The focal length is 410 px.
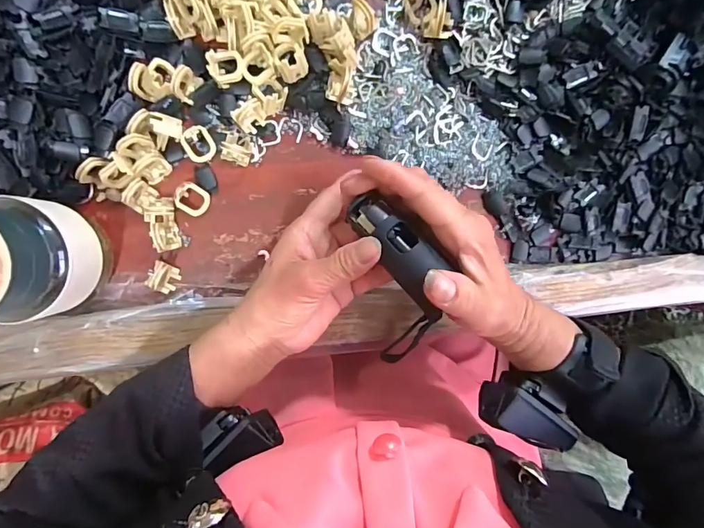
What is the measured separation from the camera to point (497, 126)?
1.093ft

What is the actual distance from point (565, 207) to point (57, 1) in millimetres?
400

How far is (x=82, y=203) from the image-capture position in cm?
30.2

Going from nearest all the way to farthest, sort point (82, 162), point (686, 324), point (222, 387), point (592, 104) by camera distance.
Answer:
point (222, 387), point (82, 162), point (592, 104), point (686, 324)

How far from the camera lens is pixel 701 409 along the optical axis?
26.1 cm

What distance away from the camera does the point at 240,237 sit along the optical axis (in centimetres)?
32.5

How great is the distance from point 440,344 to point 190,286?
266 mm

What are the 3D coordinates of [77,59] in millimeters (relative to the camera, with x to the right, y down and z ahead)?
(-186, -138, 277)

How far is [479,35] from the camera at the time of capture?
33.0 cm

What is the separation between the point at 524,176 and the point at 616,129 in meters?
0.071

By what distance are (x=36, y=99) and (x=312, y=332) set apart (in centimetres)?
24.1

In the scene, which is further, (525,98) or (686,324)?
(686,324)

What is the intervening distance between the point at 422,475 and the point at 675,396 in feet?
0.604

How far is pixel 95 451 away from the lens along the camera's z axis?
0.773 ft

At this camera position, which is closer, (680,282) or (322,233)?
(322,233)

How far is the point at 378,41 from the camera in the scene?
0.321 meters

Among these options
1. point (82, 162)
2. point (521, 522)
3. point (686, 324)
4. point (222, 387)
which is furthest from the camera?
point (686, 324)

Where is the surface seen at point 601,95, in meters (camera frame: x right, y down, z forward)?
(0.190, -0.128, 0.324)

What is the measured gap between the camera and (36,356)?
295 mm

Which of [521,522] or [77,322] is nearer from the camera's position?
[521,522]

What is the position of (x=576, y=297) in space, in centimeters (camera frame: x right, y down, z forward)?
(18.5, 2.8, 34.5)

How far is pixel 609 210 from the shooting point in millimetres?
343

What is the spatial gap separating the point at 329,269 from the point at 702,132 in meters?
0.318
